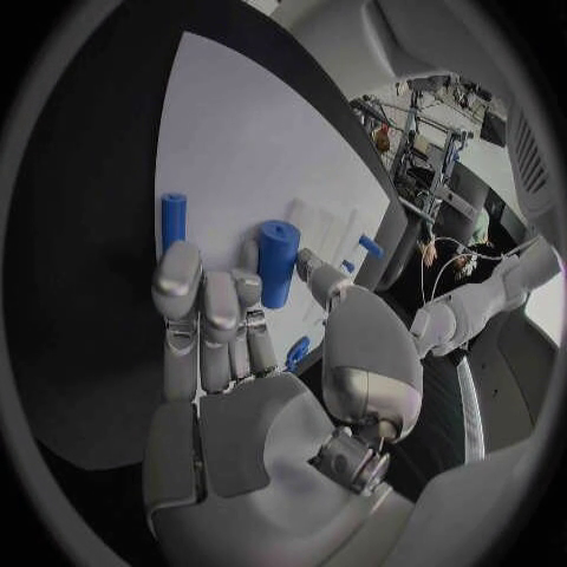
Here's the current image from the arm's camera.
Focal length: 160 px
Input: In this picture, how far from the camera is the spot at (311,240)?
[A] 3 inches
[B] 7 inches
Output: B
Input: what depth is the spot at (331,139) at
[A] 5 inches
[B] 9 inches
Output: A
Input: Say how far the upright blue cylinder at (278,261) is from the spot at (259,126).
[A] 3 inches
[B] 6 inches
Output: A
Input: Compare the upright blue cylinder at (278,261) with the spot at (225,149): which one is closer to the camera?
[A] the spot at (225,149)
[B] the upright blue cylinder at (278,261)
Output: A
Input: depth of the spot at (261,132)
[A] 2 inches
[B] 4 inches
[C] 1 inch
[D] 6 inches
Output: B
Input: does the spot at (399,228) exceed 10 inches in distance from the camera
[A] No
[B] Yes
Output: B
